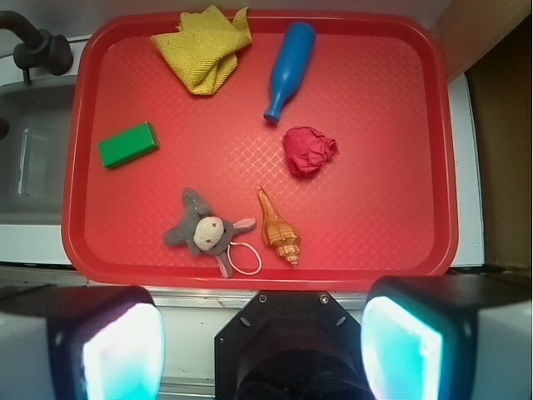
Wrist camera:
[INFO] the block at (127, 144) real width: 3.2 centimetres
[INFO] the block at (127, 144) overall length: 6.7 centimetres
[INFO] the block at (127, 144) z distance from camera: 29.8 centimetres
